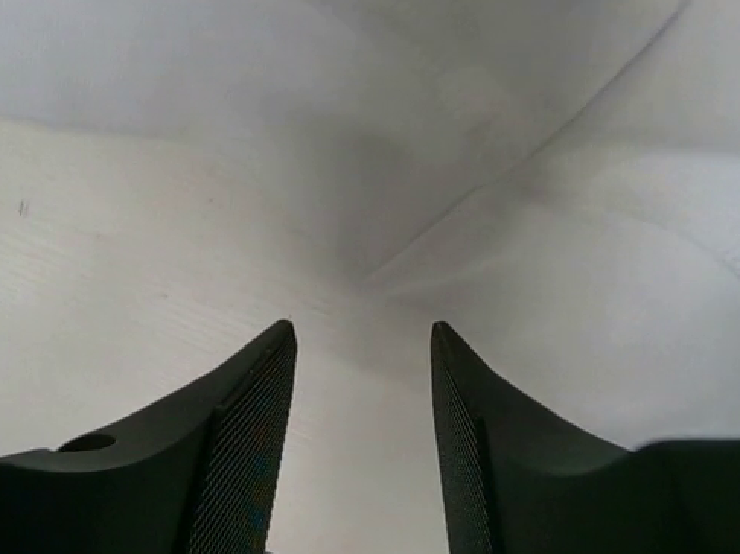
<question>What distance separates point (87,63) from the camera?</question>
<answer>around 15.9 centimetres</answer>
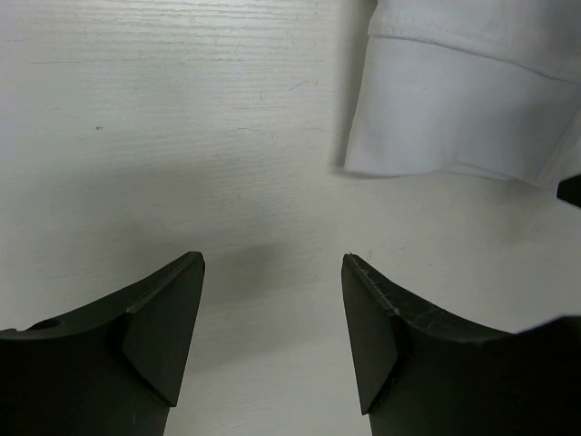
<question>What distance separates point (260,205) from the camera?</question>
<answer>around 20.2 centimetres</answer>
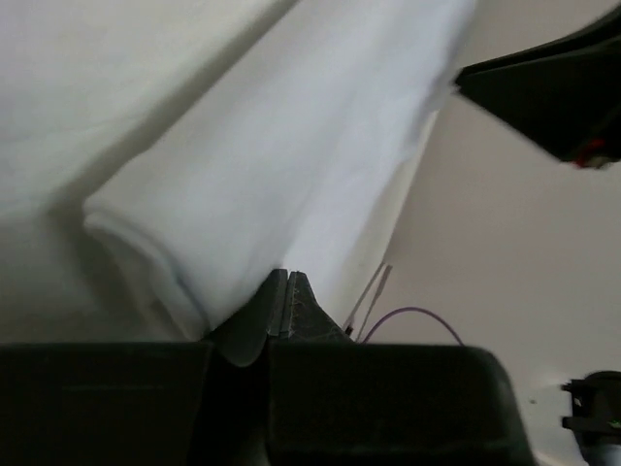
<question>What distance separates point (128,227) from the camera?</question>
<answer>around 7.4 centimetres</answer>
